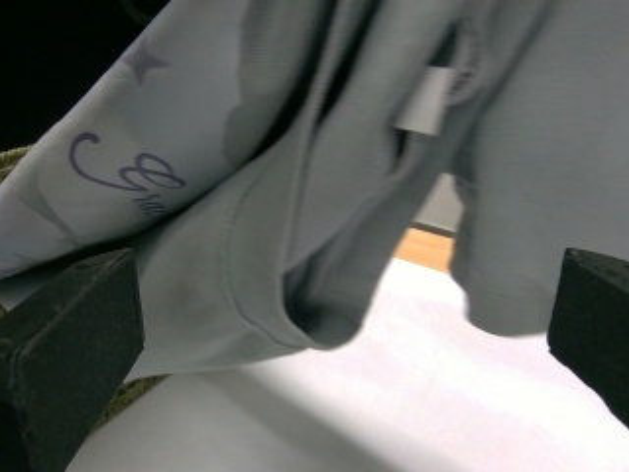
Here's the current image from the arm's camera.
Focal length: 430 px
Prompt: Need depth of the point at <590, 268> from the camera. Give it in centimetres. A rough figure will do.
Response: about 8 cm

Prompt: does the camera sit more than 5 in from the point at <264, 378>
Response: yes

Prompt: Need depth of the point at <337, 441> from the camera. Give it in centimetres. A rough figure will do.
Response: about 25 cm

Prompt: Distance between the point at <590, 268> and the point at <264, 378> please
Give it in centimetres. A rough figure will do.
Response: about 25 cm

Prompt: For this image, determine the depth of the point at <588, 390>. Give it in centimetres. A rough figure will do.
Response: about 28 cm

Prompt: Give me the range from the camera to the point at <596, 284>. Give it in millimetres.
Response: about 81 mm

